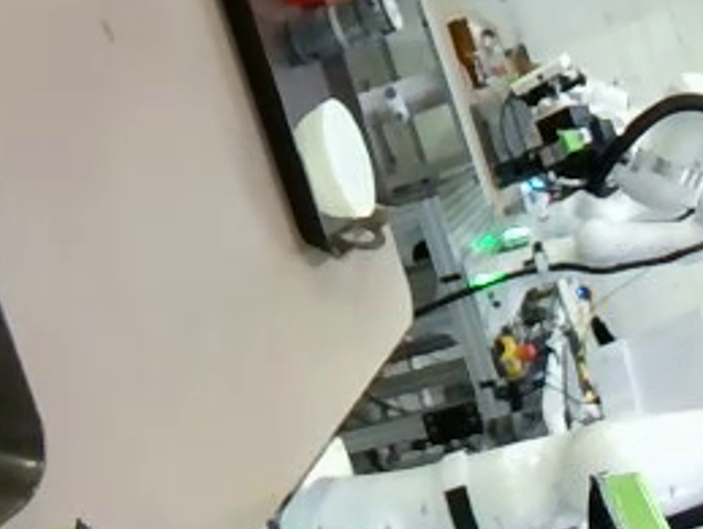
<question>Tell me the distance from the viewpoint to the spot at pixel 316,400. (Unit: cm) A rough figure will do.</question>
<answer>Approx. 82cm</answer>
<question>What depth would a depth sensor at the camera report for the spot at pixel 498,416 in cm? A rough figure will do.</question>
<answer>Approx. 269cm</answer>
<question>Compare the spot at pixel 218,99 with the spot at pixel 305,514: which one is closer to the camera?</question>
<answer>The spot at pixel 218,99</answer>
